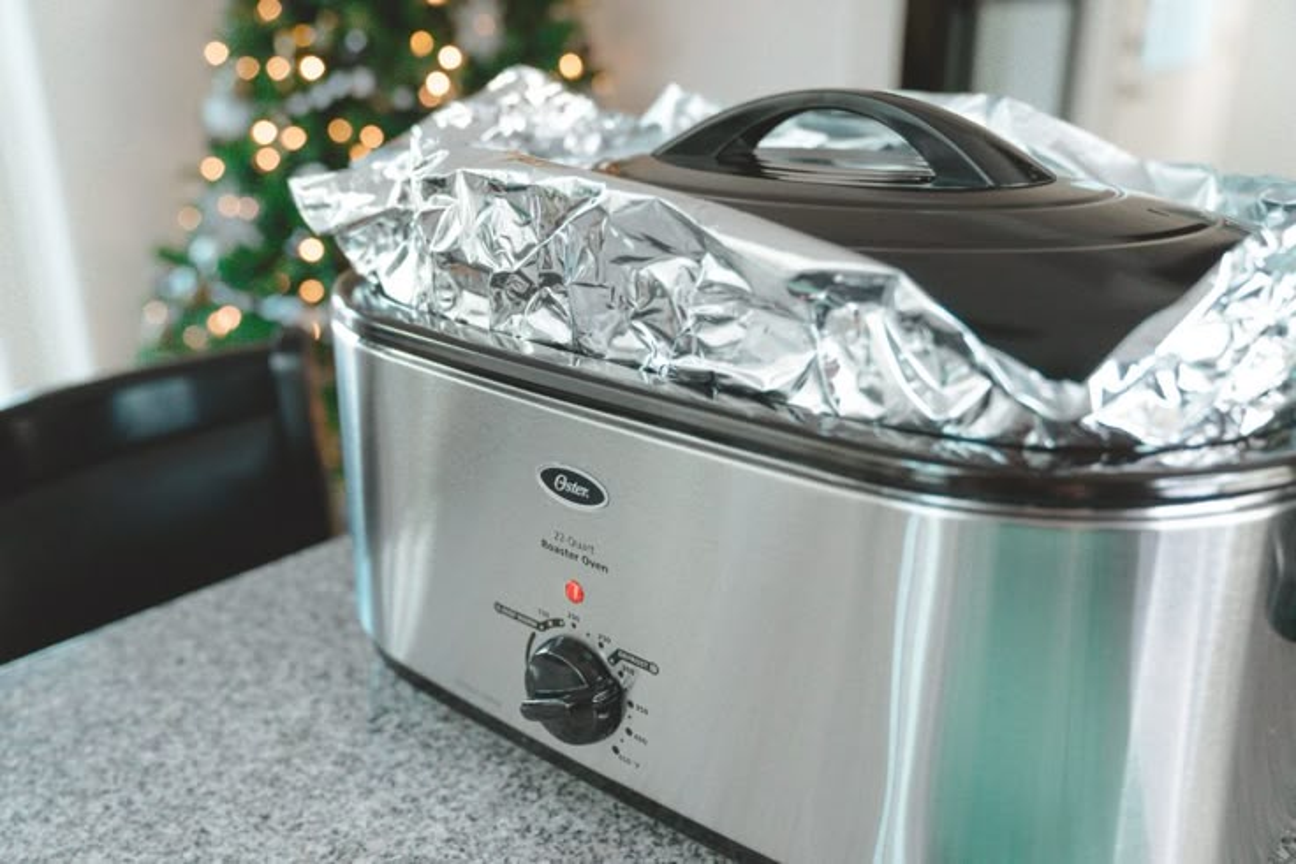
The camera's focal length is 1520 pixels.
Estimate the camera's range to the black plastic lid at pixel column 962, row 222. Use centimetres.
71

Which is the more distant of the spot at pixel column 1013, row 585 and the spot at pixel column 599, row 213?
spot at pixel column 599, row 213

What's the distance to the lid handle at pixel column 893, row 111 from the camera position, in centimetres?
77

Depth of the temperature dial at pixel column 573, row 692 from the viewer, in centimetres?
76

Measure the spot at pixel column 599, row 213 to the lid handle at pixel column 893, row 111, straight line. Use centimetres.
16

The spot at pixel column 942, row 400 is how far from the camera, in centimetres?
65

